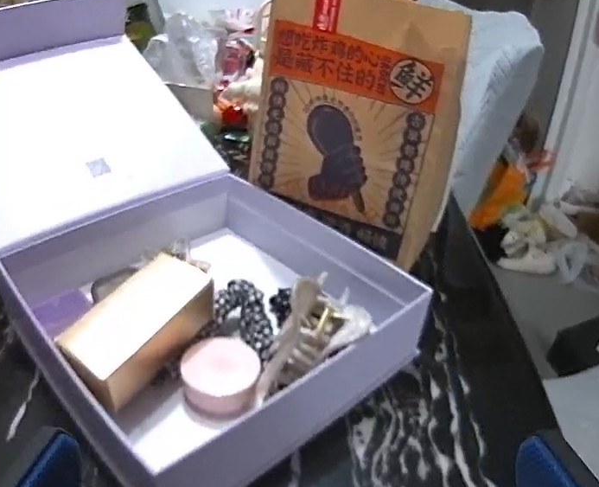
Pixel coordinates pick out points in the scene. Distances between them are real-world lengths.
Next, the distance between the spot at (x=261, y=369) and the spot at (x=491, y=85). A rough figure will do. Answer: about 479 millimeters
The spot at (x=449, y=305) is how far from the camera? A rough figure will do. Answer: about 431 millimeters
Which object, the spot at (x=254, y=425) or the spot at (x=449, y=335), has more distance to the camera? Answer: the spot at (x=449, y=335)
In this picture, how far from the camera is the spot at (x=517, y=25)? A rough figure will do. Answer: about 714 millimeters
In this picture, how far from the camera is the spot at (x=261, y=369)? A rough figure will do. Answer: about 325 millimeters
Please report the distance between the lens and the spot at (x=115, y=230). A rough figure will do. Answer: about 405 millimeters
